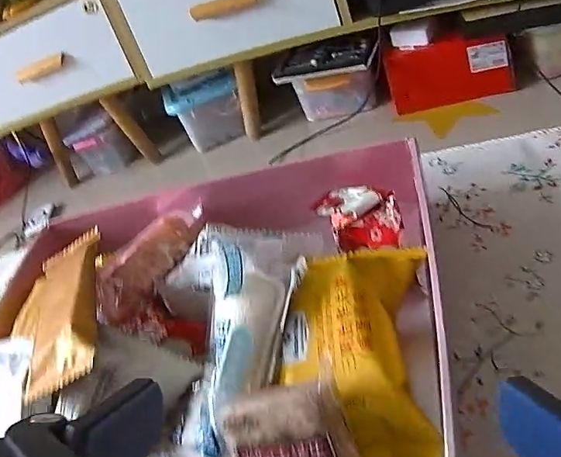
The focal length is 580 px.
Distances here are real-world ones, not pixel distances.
Between the spot at pixel (452,126) and the spot at pixel (103,188), the distance is 72.4cm.
The real-world distance between the spot at pixel (364,36) and the spot at pixel (82,195) is approximately 67.6cm.
The direct distance between the spot at pixel (118,352) and the spot at pixel (355,14) works out to 83.5cm.
